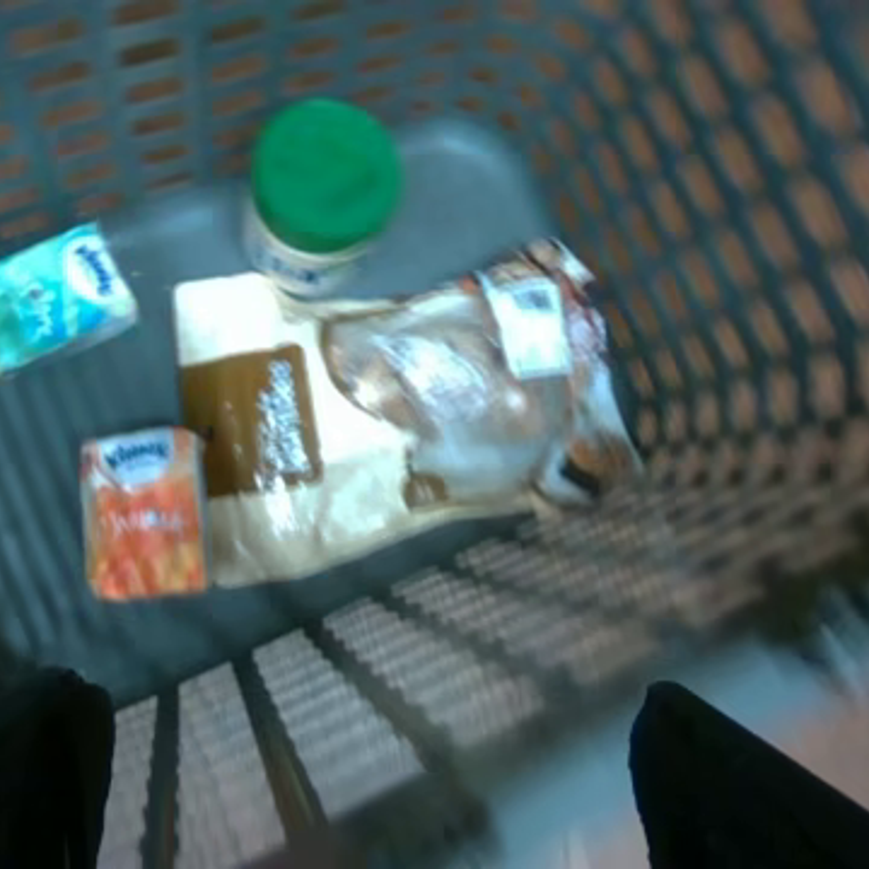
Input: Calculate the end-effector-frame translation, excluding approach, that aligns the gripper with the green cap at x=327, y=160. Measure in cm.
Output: left: 1.9 centimeters, up: 3.0 centimeters
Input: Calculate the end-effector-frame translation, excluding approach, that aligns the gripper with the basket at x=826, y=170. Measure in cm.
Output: right: 17.1 centimeters, up: 3.4 centimeters
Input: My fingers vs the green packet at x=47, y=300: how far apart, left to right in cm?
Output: left: 15.2 centimeters
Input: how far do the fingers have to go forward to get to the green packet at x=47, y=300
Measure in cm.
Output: about 28.8 centimeters
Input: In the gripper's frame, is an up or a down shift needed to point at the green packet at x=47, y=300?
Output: down
